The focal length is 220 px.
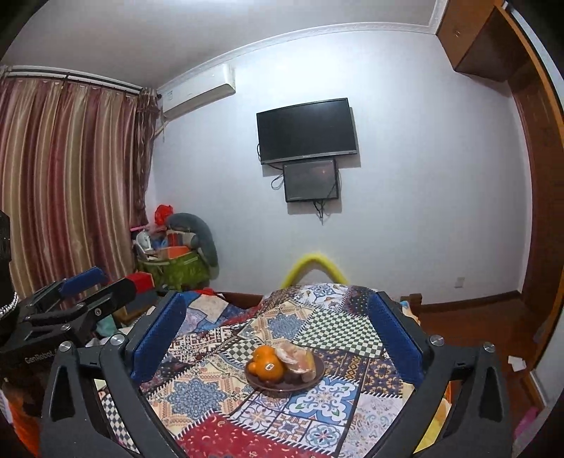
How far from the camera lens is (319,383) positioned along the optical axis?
1.299 feet

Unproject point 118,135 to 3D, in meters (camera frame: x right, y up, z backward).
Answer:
(-1.564, 0.978, -1.592)

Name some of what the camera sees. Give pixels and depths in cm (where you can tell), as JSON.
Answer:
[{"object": "pale peeled fruit", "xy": [294, 357]}, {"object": "patchwork-clothed table", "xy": [338, 331], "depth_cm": 61.4}, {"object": "brown plate", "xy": [282, 388], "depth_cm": 37.8}]

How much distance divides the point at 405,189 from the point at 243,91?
157.7 centimetres

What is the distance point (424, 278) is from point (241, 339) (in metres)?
1.507

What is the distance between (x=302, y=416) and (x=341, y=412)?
0.246 ft

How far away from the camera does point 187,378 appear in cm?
40.5

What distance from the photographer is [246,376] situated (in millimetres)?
425

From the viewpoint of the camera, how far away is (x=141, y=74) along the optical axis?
4.876 ft

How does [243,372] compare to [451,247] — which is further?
[451,247]

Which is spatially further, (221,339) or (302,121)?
(302,121)

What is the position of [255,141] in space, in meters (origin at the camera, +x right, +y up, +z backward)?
(-0.166, 0.759, -1.677)

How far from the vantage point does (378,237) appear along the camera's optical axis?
58.48 inches

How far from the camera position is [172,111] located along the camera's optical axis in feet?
6.031

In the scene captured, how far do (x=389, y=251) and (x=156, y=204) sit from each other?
2.318 metres

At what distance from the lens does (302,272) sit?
1.710m

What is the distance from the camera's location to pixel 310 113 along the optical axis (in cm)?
142.2

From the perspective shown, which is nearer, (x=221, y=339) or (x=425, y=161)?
(x=221, y=339)
